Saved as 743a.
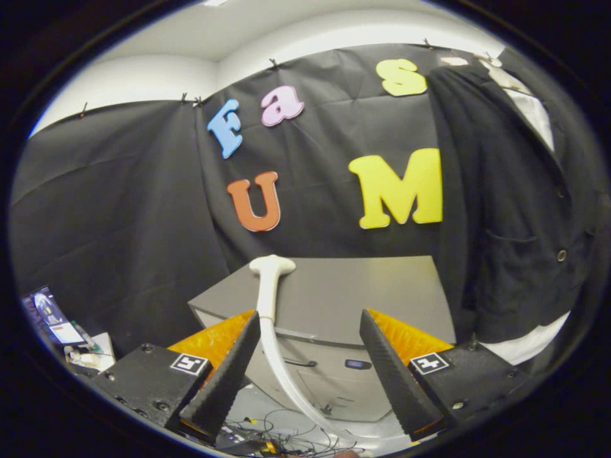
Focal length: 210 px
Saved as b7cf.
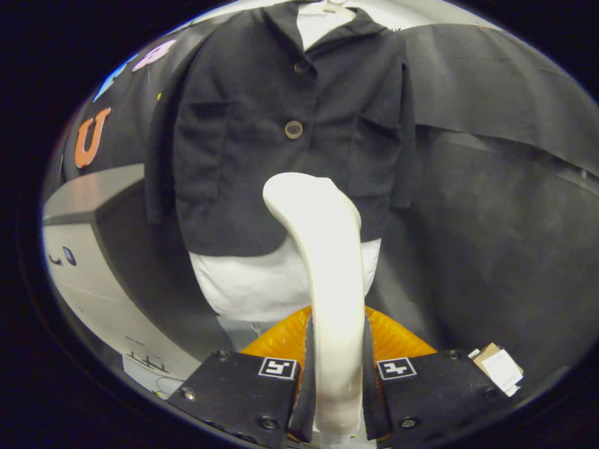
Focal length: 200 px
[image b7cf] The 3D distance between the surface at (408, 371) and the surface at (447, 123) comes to 52.7cm.
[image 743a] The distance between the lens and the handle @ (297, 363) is 28.3cm.
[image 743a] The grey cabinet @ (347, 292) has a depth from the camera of 39.5cm.
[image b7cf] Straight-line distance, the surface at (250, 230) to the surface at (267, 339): 12.8cm.
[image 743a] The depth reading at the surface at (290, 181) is 85.0cm.
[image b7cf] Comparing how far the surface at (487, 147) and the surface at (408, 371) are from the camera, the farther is the surface at (487, 147).
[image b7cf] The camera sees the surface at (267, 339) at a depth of 9.0cm.
